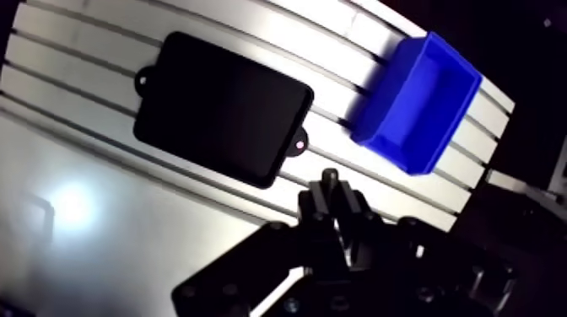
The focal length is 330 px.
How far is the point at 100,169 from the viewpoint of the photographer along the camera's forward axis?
0.414 metres

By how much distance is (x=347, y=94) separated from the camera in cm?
41.7

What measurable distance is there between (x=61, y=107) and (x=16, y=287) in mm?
402

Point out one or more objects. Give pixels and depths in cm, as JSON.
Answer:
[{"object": "bolt", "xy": [331, 175], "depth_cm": 17.9}]

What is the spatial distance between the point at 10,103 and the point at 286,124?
1.408ft

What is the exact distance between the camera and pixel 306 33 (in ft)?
1.269

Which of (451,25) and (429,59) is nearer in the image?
(429,59)

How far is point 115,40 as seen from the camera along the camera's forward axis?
368 mm

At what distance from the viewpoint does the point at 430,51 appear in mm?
373

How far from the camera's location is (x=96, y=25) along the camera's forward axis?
361 millimetres

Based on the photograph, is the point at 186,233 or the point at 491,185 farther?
the point at 491,185

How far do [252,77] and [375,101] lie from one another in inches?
6.27

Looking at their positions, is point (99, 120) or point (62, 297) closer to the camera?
point (99, 120)

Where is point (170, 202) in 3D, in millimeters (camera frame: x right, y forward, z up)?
(-141, 439, -58)

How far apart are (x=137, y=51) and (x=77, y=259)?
1.153ft

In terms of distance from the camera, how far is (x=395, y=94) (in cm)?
35.4

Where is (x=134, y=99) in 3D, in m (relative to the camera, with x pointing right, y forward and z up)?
(-0.181, 0.396, 0.083)

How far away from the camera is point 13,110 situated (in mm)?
380
